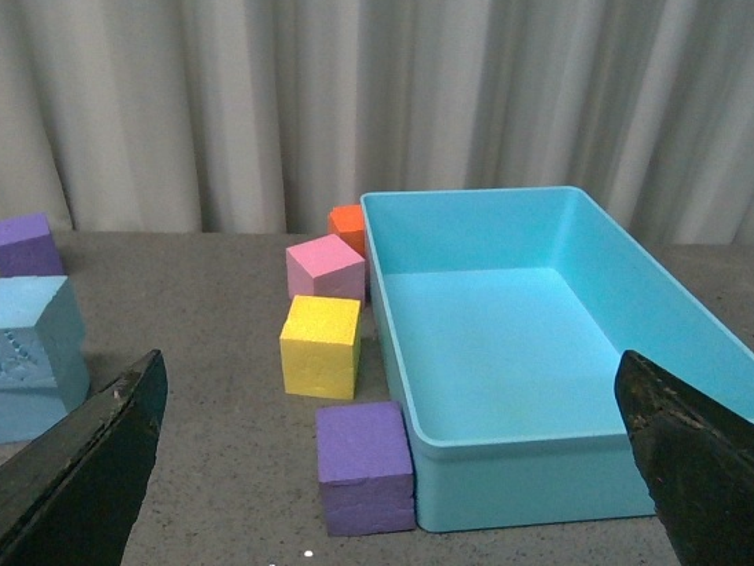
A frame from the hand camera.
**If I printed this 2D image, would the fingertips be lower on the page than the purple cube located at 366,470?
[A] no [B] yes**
A

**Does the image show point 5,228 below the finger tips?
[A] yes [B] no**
B

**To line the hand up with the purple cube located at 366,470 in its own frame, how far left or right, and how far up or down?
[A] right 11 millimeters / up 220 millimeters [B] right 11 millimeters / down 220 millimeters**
B

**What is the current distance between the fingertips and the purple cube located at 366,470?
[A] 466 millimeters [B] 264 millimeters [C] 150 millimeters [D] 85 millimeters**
B

